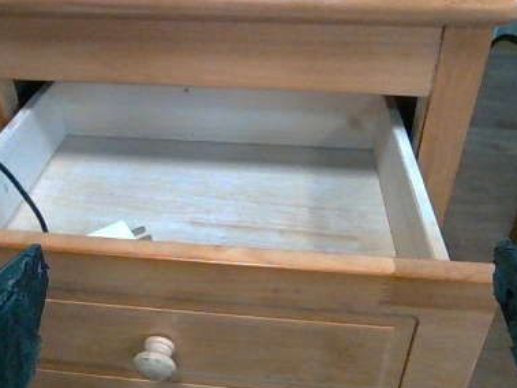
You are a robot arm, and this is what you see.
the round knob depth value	30.8 cm
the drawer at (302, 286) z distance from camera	28.8 cm
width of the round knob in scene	2.1 cm
